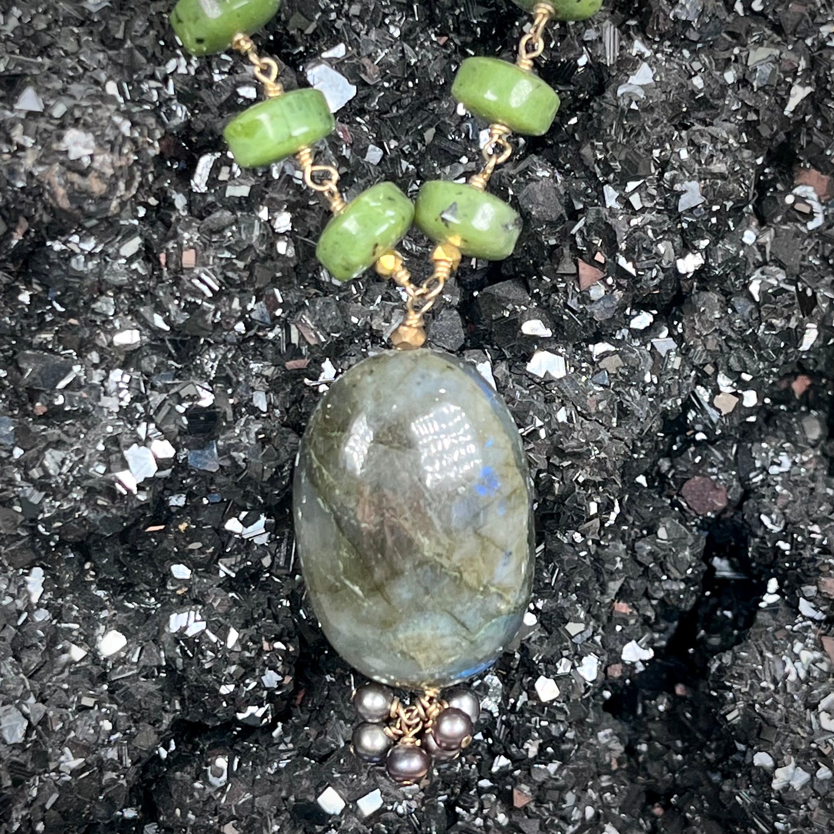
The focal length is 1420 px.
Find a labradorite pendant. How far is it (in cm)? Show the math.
Pixel: (414, 520)
Edge pixels: (401, 352), (426, 688)
Size in the image = sqrt((426 - 401)^2 + (688 - 352)^2) = 337 px
Physical size ≈ 2.9 cm
Distance = focal length * physical size / size in the image = 1420 * 2.9 / 337 = 12.2 cm
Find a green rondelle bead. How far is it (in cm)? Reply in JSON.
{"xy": [505, 95], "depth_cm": 12.6}
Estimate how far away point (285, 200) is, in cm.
13.0
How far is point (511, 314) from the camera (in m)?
0.133
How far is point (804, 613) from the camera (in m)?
0.132
